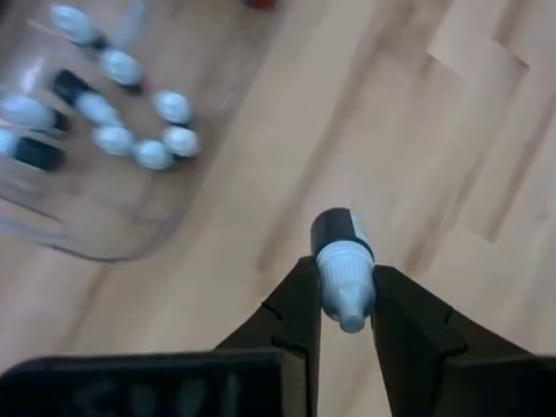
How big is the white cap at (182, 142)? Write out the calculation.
Actual span ≈ 2.2 cm
Opposite edges: (164, 138), (200, 146)
Apparent span = sqrt((200 - 164)^2 + (146 - 138)^2) = 37 px
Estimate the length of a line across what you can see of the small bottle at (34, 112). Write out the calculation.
Actual span ≈ 1.8 cm
Opposite edges: (28, 129), (39, 101)
Apparent span = sqrt((39 - 28)^2 + (129 - 101)^2) = 30 px
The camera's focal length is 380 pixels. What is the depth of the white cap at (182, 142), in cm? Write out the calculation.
Depth = focal length * actual span / apparent span = 380 * 2.2 / 37 = 22.6 cm
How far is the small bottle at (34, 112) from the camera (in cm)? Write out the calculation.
Depth = focal length * actual span / apparent span = 380 * 1.8 / 30 = 22.8 cm
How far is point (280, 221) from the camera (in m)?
0.29
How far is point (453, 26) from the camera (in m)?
0.31
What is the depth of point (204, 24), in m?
0.27
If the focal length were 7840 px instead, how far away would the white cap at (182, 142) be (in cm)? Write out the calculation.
Depth = focal length * actual span / apparent span = 7840 * 2.2 / 37 = 466.2 cm
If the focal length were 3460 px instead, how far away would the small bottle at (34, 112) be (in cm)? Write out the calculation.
Depth = focal length * actual span / apparent span = 3460 * 1.8 / 30 = 207.6 cm
